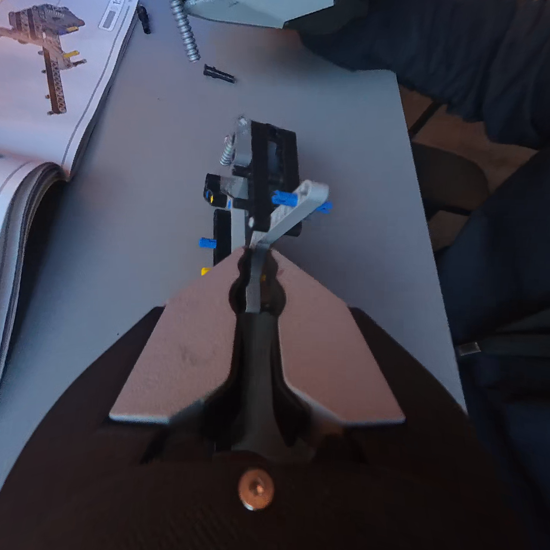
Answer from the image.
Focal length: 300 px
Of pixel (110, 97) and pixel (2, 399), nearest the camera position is pixel (2, 399).
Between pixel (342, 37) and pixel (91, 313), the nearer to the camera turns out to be pixel (91, 313).
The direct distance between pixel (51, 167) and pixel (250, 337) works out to 13 centimeters.
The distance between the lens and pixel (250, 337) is 16 centimeters.
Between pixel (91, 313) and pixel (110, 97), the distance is 16 centimeters.
